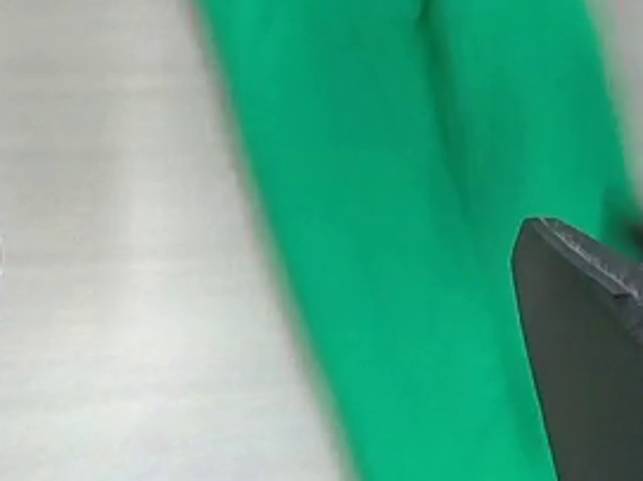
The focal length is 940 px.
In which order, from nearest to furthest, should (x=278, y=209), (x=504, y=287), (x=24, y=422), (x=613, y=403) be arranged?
(x=613, y=403)
(x=24, y=422)
(x=278, y=209)
(x=504, y=287)

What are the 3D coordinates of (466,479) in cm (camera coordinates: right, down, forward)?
(7.3, 12.0, 49.6)

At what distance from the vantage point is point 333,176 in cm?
46.6

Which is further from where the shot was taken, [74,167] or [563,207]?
[563,207]

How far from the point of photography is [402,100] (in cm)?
47.6

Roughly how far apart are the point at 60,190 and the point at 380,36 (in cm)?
17.7

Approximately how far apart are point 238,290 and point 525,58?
0.198 meters

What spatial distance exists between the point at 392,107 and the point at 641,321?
379 mm

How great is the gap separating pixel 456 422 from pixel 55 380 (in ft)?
0.660

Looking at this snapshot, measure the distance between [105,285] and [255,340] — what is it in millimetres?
77

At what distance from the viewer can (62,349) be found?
429 millimetres

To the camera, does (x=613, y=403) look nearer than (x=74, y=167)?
Yes

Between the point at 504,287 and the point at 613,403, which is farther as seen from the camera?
the point at 504,287

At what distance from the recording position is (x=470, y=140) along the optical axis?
0.489 m

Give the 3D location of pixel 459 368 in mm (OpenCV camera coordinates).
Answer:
(70, 64, 491)

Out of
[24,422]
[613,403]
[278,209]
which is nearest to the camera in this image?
[613,403]

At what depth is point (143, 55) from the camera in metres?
0.434

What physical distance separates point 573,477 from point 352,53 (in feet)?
1.180

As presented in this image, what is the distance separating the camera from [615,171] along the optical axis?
1.701 feet

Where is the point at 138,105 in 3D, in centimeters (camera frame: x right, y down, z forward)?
(-8.7, -6.4, 43.5)

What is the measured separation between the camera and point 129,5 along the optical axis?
0.430m

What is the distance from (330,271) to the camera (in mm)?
468

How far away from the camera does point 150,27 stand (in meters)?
0.434
